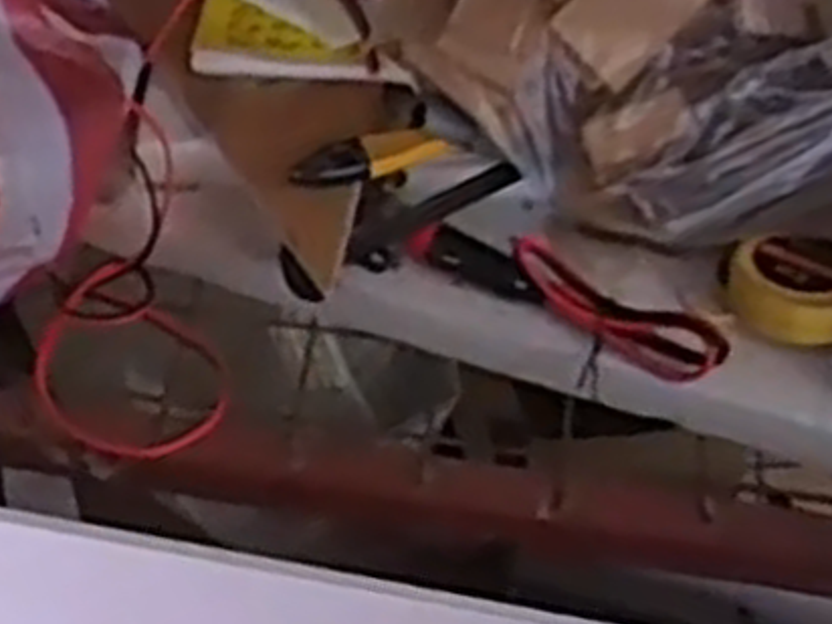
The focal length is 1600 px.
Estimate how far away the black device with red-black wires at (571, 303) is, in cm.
66.8
